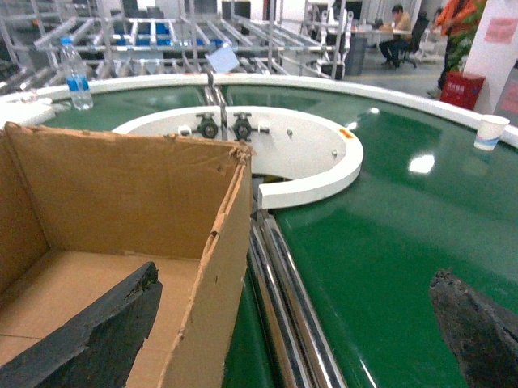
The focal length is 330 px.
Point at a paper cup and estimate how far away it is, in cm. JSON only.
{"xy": [487, 132], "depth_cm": 91.6}
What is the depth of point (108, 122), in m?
1.023
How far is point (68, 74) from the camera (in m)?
1.063
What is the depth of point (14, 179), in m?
0.418
